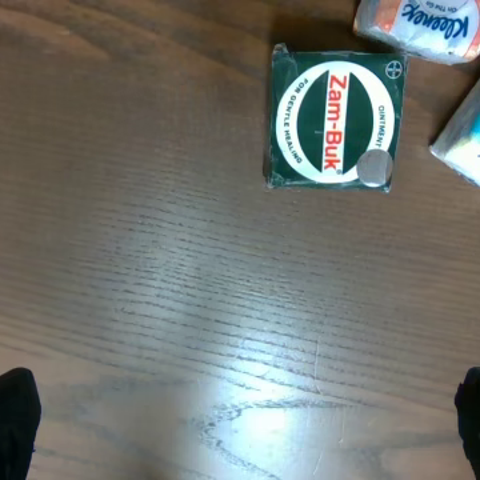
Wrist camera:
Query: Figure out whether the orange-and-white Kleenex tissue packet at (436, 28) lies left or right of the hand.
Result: right
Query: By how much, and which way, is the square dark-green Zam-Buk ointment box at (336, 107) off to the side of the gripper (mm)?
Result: 44 millimeters right
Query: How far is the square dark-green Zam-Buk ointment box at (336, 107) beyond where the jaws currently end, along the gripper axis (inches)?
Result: 5.4 inches
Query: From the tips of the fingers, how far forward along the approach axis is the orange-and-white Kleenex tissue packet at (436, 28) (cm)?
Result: 13.7 centimeters
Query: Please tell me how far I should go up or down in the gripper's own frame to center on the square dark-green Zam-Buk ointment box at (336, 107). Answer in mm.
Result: 40 millimeters up
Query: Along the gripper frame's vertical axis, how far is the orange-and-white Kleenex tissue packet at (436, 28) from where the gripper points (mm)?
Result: 73 millimeters up
